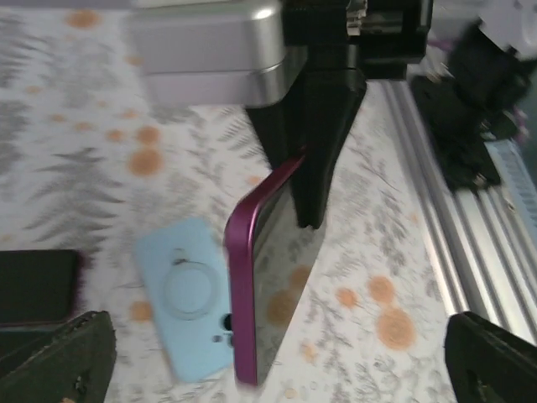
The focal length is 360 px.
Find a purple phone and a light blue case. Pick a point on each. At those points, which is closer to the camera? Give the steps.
Purple phone: pixel (273, 248), depth ≈ 13.0 cm
Light blue case: pixel (179, 253), depth ≈ 36.4 cm
Depths: 13.0 < 36.4
Answer: purple phone
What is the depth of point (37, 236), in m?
0.370
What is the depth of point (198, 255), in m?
0.365
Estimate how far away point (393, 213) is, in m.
0.427
